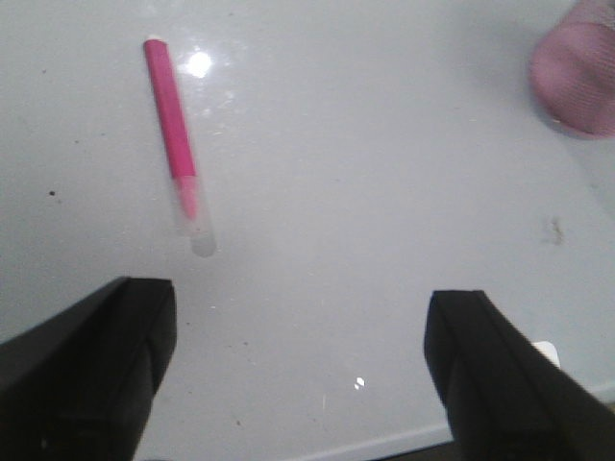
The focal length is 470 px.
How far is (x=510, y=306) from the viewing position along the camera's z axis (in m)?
0.29

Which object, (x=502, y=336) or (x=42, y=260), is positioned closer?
(x=502, y=336)

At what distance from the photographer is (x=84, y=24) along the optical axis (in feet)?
1.08

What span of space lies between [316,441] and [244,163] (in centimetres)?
17.4

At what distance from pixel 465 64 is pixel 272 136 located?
141mm

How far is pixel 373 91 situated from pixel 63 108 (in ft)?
0.68

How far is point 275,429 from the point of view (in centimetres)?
27.7

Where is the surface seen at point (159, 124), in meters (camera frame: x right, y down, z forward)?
(-0.098, -0.056, 0.313)

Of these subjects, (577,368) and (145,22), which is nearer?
(577,368)

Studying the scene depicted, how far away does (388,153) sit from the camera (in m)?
0.31

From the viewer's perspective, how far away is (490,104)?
0.32 m

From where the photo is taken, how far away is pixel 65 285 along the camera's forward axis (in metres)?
0.29

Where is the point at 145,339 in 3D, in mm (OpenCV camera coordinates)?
(-30, 24, 89)

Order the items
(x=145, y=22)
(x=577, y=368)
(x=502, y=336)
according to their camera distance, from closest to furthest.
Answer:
(x=502, y=336), (x=577, y=368), (x=145, y=22)

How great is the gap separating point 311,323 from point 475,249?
4.44 inches

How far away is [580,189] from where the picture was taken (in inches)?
12.10

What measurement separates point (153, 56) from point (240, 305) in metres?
0.17

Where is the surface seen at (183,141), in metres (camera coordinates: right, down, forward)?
(-0.079, -0.043, 0.299)

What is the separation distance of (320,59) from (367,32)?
0.127ft

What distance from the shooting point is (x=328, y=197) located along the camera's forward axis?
0.30 meters

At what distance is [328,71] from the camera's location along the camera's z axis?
322 mm

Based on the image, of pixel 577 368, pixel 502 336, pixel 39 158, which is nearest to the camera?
pixel 502 336

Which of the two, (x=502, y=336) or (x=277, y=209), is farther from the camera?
(x=277, y=209)
